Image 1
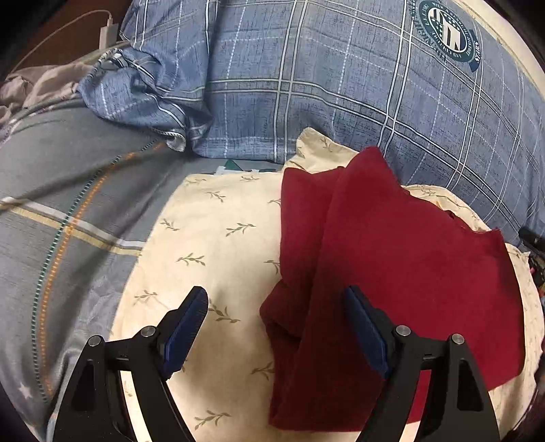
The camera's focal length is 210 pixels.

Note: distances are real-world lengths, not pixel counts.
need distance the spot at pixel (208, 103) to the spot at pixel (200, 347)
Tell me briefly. 283 mm or so.
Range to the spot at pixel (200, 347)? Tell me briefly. Roughly 116 mm.
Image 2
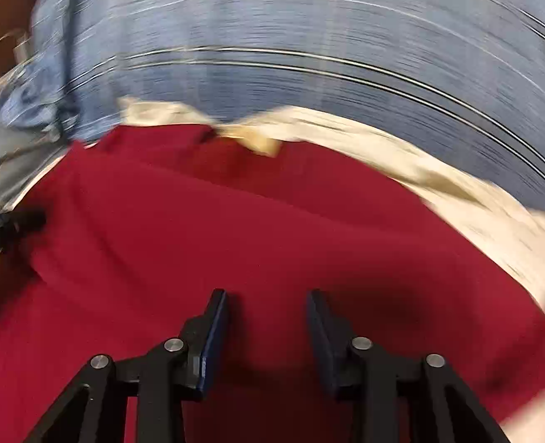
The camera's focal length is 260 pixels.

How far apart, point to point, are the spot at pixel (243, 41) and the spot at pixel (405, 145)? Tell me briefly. Just about 176 mm.
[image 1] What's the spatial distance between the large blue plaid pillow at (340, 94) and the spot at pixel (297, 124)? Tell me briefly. Around 69 mm, point to point.
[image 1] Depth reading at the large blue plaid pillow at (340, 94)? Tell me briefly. Close to 212 mm.
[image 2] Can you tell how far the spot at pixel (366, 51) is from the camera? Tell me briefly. The camera is 170 mm from the spot at pixel (366, 51).
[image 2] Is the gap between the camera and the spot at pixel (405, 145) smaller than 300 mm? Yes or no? yes
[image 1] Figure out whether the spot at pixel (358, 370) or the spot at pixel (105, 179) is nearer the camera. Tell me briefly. The spot at pixel (358, 370), I think.
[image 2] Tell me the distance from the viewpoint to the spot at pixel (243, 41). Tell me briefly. Maybe 194 mm.
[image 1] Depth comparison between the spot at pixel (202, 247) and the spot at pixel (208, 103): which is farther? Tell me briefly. The more distant is the spot at pixel (208, 103).
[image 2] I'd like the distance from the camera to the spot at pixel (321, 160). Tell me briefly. 204 mm from the camera.
